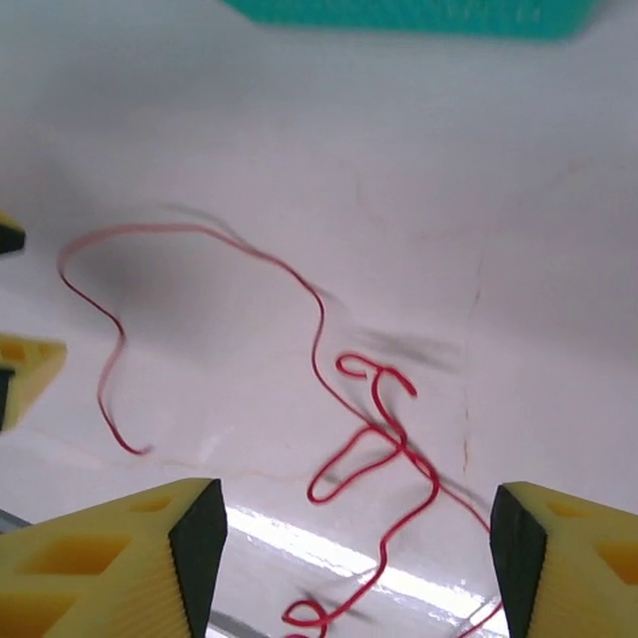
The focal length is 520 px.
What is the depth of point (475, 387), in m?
0.25
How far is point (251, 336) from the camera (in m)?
0.29
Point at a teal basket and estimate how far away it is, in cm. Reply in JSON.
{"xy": [568, 19], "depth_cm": 23.0}
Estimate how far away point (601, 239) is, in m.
0.24
